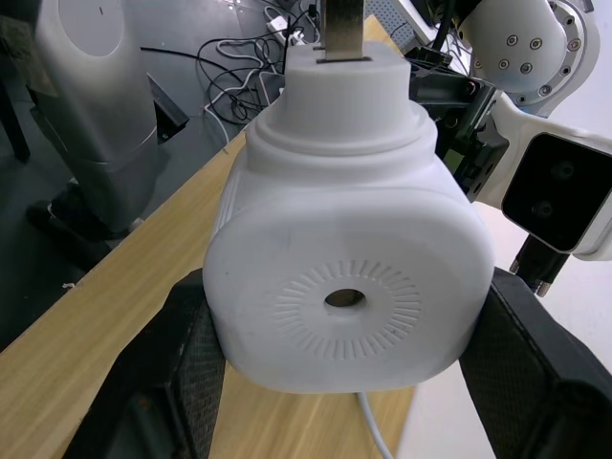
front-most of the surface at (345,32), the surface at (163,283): the surface at (345,32)
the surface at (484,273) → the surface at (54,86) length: 35 cm
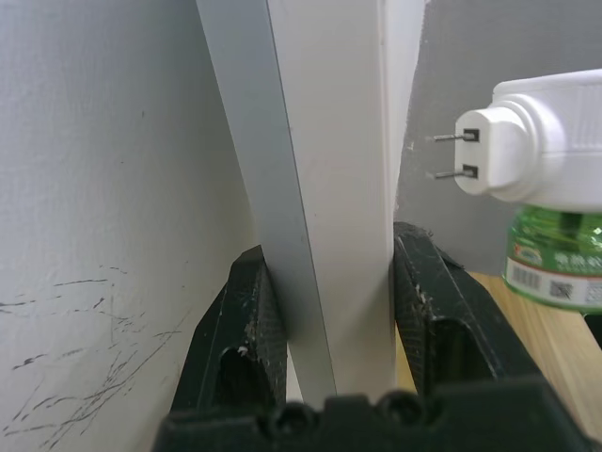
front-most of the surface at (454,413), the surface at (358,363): the surface at (454,413)
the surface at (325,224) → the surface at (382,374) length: 5 cm
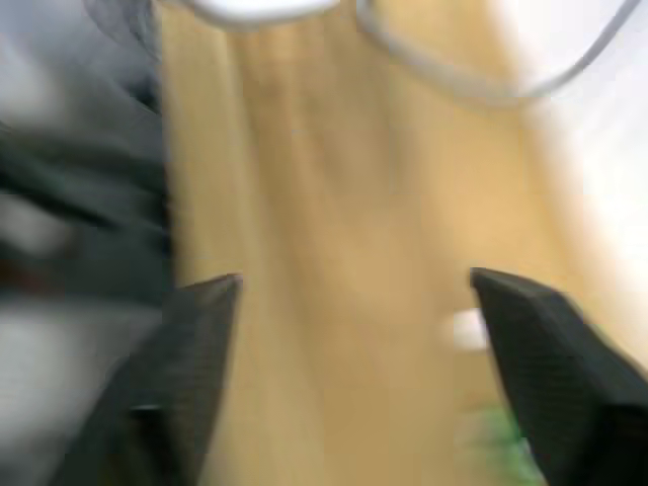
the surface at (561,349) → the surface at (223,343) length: 7 cm
